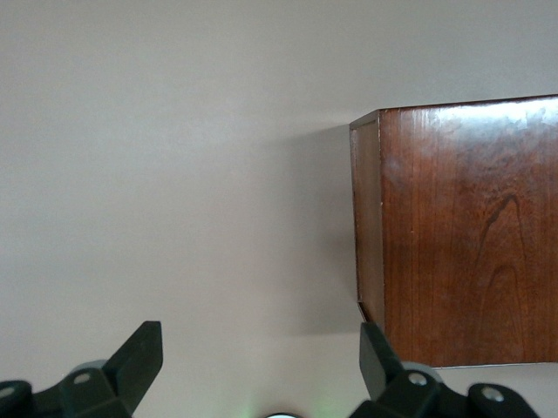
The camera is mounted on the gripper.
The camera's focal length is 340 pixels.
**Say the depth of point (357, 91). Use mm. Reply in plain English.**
Point (357, 91) sits 594 mm from the camera.

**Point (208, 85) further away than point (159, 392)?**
No.

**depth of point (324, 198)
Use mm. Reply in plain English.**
Point (324, 198) appears at a camera distance of 629 mm.

